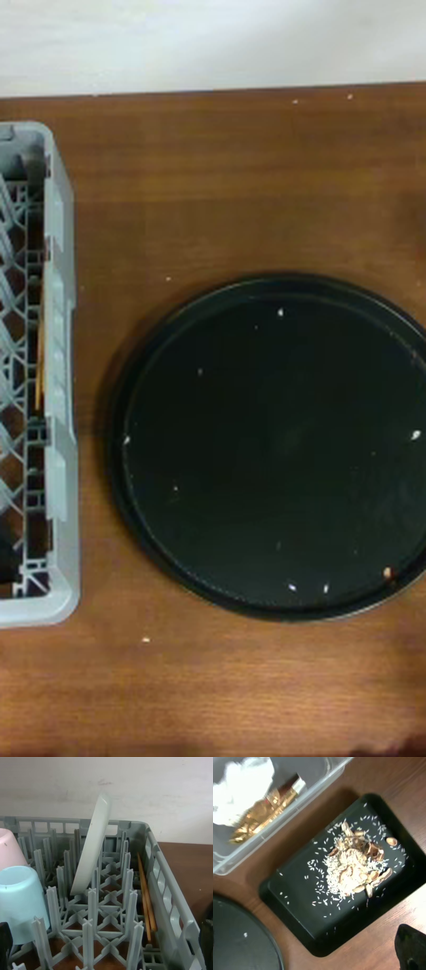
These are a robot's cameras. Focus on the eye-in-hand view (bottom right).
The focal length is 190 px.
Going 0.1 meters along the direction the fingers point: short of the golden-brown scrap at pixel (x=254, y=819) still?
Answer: Yes
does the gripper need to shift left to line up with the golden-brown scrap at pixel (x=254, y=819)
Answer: Yes
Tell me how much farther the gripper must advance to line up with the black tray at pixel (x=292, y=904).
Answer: About 0.249 meters
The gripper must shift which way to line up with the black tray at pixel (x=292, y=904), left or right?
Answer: Left
